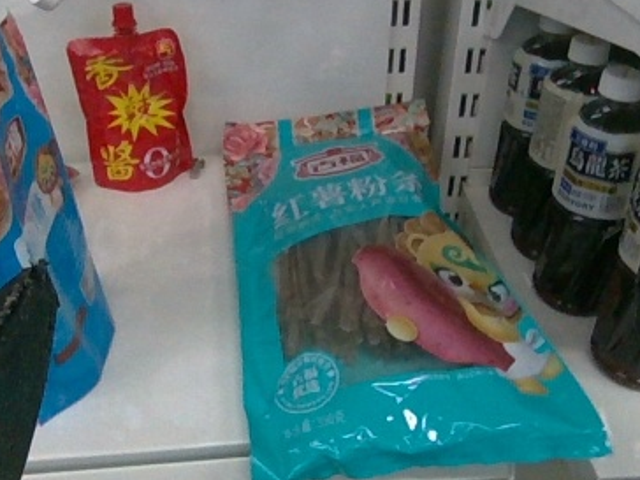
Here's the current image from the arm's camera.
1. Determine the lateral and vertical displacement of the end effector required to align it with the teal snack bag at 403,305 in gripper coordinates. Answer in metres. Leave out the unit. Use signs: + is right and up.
[0.075, -0.258]
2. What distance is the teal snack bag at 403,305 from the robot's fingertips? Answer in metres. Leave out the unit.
0.377
